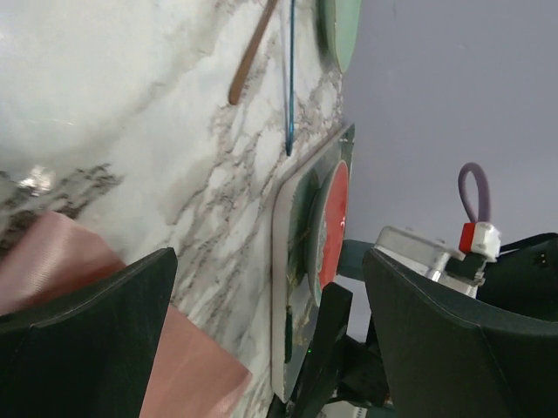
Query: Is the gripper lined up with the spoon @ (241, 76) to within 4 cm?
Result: yes
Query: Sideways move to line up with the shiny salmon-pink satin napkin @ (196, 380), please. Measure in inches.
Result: 1.9 in to the left
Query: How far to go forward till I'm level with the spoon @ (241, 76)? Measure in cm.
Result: 13.4 cm
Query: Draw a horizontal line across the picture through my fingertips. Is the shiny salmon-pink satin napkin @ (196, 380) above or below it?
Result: below
